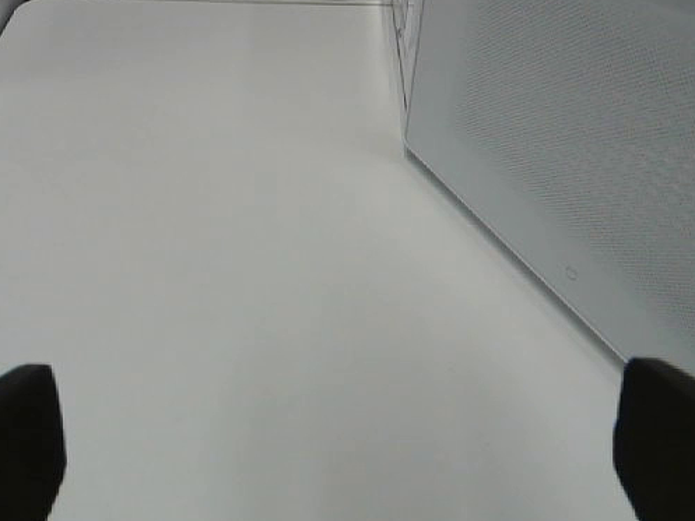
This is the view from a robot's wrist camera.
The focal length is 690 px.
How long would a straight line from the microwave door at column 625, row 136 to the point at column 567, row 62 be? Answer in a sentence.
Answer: I get 46 mm.
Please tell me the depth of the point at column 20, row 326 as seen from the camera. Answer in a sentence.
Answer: The camera is 372 mm from the point at column 20, row 326.
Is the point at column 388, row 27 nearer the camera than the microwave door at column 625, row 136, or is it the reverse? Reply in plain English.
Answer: The microwave door at column 625, row 136, by the look of it.
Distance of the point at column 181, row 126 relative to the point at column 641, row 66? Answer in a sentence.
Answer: It comes to 312 mm.
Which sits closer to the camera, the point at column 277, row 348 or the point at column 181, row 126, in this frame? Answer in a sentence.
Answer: The closer one is the point at column 277, row 348.
